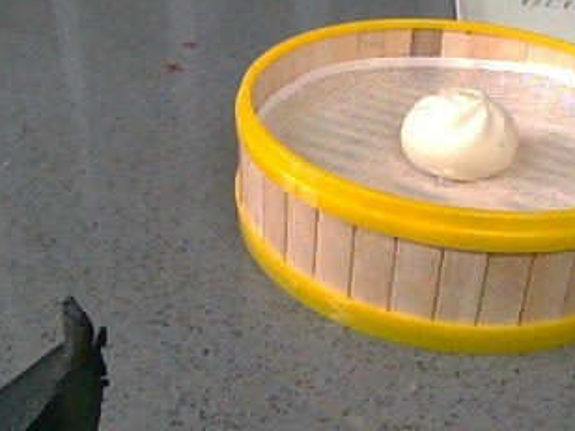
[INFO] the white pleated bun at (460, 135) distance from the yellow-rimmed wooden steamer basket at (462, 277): 93 millimeters.
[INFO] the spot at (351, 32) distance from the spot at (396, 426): 245 millimeters.
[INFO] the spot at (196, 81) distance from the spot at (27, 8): 218 millimeters.
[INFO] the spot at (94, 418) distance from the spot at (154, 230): 273 millimeters.
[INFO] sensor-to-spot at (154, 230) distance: 367 millimeters.
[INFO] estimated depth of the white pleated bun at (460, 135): 346 millimeters.
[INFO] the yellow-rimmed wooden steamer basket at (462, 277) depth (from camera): 277 millimeters.
